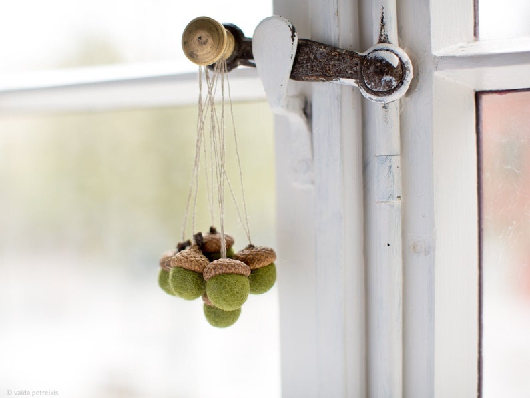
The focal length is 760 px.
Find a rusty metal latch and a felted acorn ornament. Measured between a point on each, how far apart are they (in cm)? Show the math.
Rusty metal latch: pixel (304, 56), depth ≈ 35.8 cm
Felted acorn ornament: pixel (188, 273), depth ≈ 36.1 cm
Offset in the image plane ≈ 11.6 cm
Depth offset = 36.1 - 35.8 = 0.3 cm
Distance = √(offset in the image plane² + depth offset²) = √(11.6² + 0.3²) = 11.6 cm
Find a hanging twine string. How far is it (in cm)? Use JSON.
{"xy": [214, 153], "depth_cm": 40.1}
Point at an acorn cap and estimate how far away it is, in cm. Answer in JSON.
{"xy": [225, 268], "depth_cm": 35.4}
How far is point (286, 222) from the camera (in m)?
0.411
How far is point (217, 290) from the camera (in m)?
0.349
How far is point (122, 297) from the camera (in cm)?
50.4
